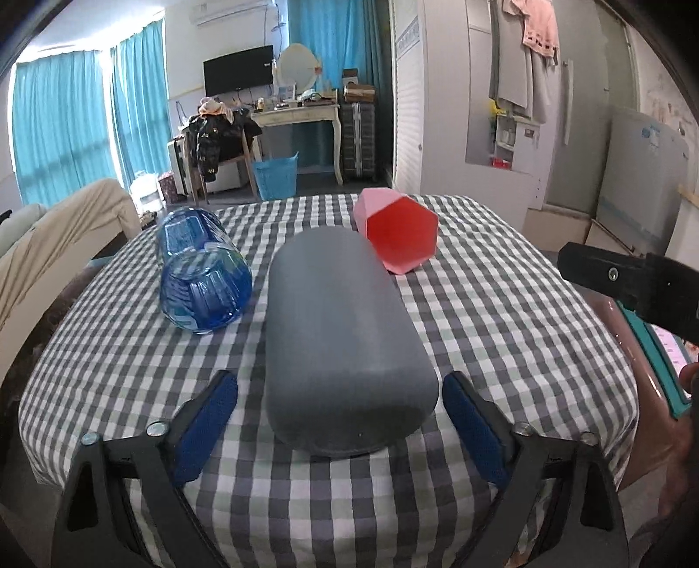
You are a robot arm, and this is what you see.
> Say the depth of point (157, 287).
about 0.23 meters
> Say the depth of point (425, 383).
about 0.09 meters
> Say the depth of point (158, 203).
about 2.14 meters
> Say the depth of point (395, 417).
about 0.09 meters
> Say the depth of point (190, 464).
about 0.06 meters
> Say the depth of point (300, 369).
about 0.08 meters
